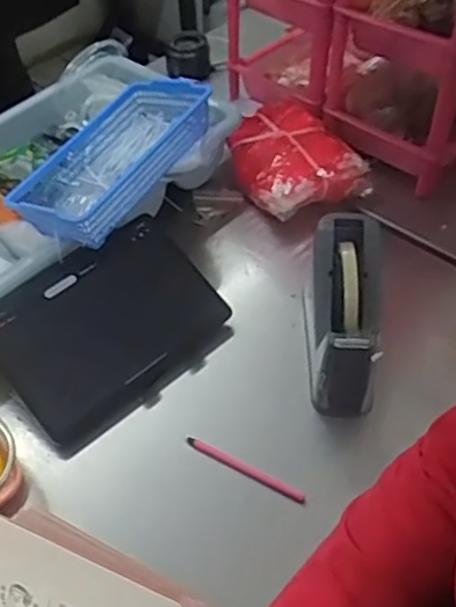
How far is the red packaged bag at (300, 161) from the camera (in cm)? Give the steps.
Edges: (243, 194), (362, 158)
True size: about 17.4 cm
Apparent size = sqrt((362 - 243)^2 + (194 - 158)^2) = 124 px
Focal length: about 670 px
Depth = focal length * true size / apparent size = 670 * 17.4 / 124 = 94.0 cm
